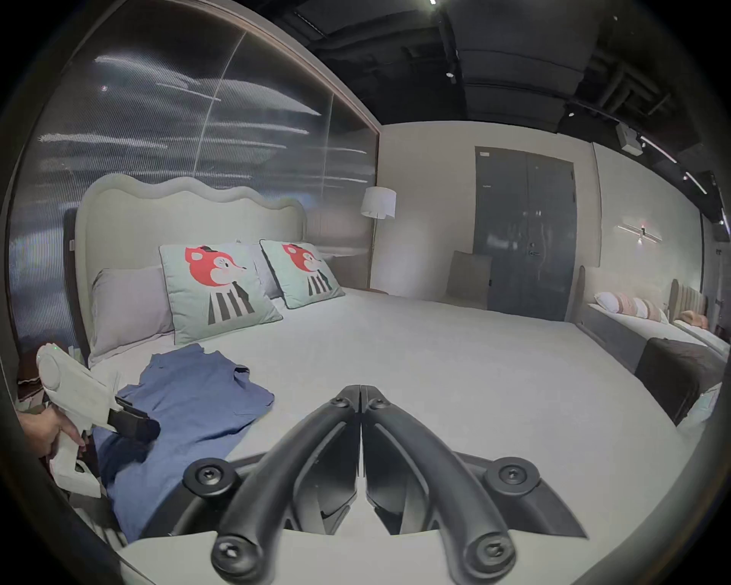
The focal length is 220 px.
range to the point at x=390, y=363	0.6 metres.
the point at x=464, y=179 distance from viewpoint	2.4 metres.
the point at x=386, y=324 depth	0.9 metres.
